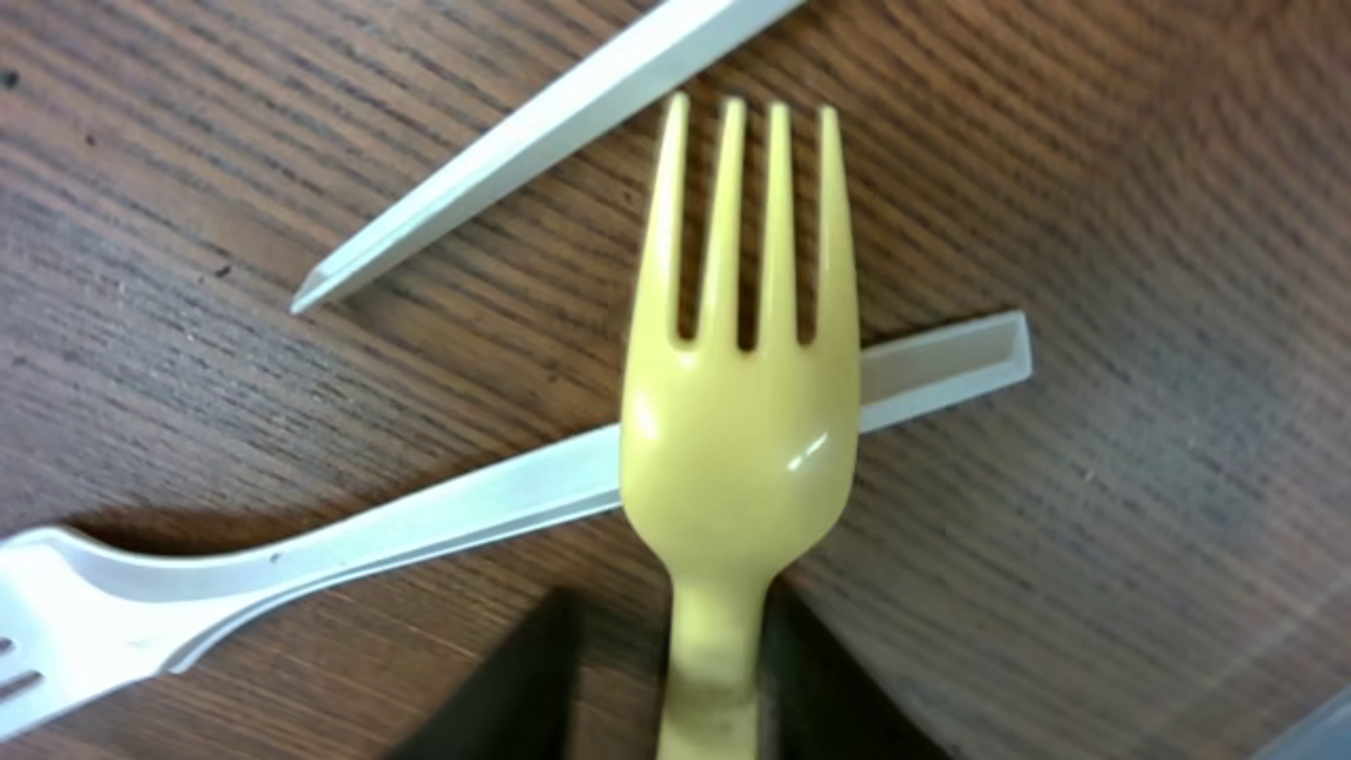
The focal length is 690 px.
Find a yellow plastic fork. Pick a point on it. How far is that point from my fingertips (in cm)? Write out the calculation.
Where the fingertips would meet: pixel (669, 624), depth: about 9.5 cm
Yellow plastic fork: pixel (739, 421), depth: about 7.3 cm
Ahead = object depth - fingertip depth = 7.3 - 9.5 = -2.2 cm
Right of the fingertips: about 0.8 cm
Down from the fingertips: about -3.0 cm
Distance = sqrt(ahead^2 + right^2 + down^2) = sqrt((-2.2)^2 + 0.8^2 + (-3.0)^2) = 3.8 cm
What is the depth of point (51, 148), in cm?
7.4
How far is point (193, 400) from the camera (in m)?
0.085
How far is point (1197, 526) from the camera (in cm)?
9.3
